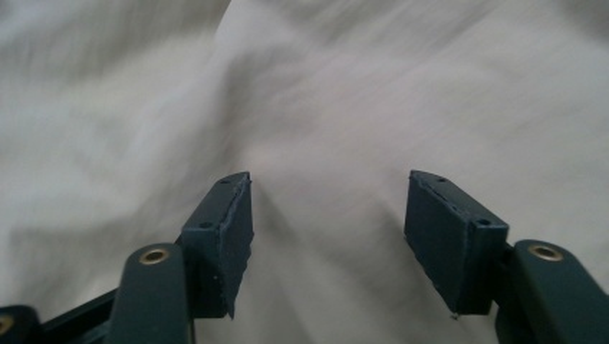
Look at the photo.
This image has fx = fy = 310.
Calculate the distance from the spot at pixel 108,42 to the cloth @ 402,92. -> roughly 15.6 cm
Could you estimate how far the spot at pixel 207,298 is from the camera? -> roughly 7.1 cm
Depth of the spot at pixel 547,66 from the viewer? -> roughly 16.5 cm
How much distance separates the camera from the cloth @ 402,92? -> roughly 15.5 cm
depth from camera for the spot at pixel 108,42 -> roughly 16.5 cm
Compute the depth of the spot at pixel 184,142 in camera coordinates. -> roughly 14.3 cm
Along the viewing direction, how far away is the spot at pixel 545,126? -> roughly 14.7 cm
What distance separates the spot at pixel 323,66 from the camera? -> roughly 16.1 cm
